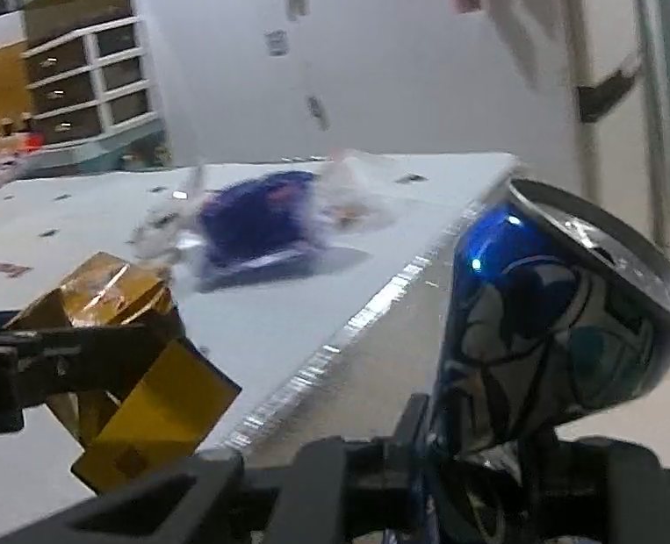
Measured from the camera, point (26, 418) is 16.3 in away.
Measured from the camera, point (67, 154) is 64.1 in away.
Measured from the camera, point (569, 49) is 43.5 in away.
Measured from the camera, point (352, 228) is 23.2 in away.
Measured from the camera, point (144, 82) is 68.3 in away.
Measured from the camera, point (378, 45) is 51.9 in away.
